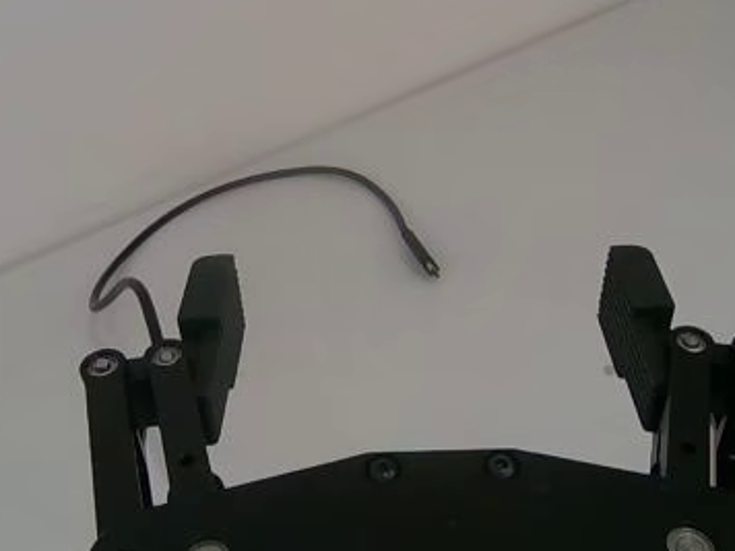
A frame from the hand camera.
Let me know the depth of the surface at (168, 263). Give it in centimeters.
The camera is 49.4 cm from the surface at (168, 263).
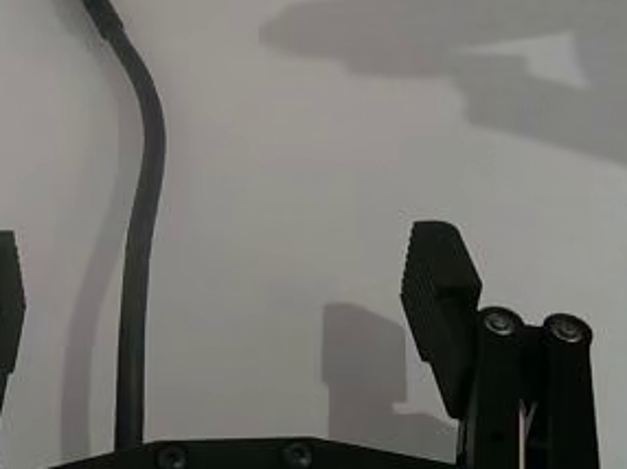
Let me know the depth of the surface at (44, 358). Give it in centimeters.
The camera is 18.0 cm from the surface at (44, 358).
